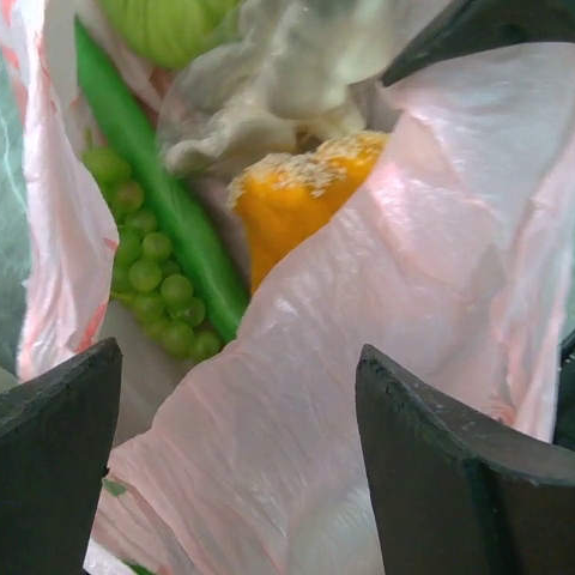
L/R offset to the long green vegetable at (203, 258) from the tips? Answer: Left 2.9 centimeters.
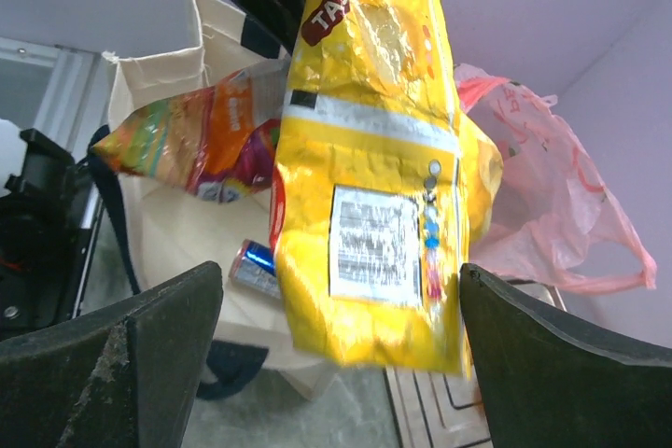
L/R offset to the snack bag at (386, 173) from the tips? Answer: Right 1.8 centimeters.
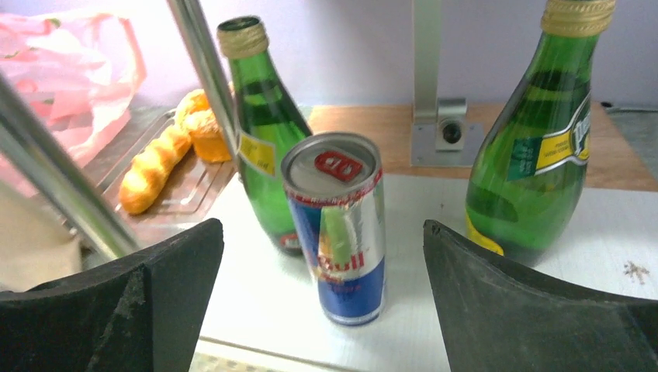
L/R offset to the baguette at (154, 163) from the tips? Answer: Left 26.2 centimeters.
